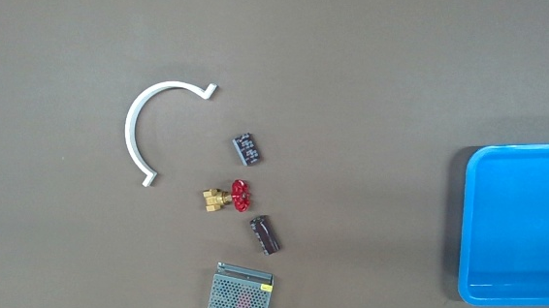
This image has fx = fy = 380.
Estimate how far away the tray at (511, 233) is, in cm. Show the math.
Actual size ≈ 26.3 cm
Edge pixels: (509, 145), (509, 305)
Size in pixels = 305 - 145 = 160 px
Depth = focal length * actual size / size in pixels = 380 * 26.3 / 160 = 62.5 cm
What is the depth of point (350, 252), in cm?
64.3
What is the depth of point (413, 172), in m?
0.615
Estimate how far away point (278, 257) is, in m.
0.652
